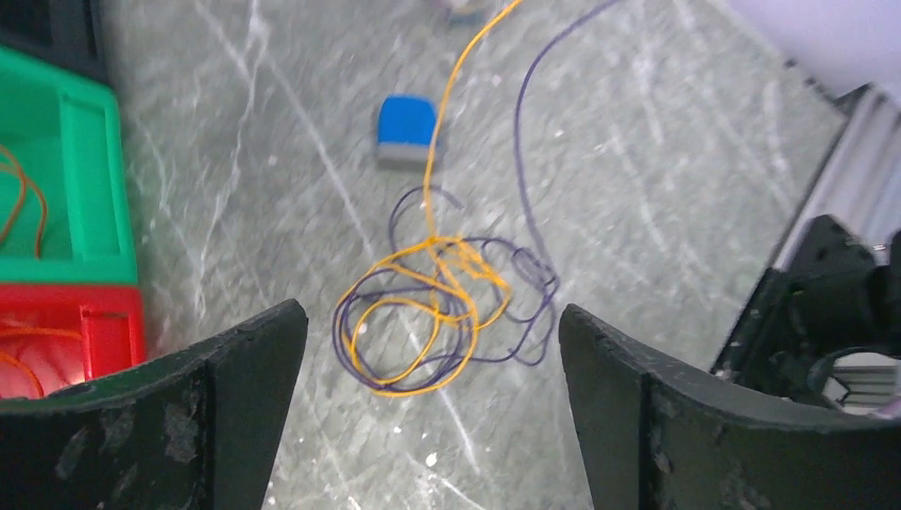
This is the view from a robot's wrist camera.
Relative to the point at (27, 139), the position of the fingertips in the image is lower.
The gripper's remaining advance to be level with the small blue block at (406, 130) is 0.19 m.
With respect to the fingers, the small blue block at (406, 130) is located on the left.
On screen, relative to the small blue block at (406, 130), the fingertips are lower.
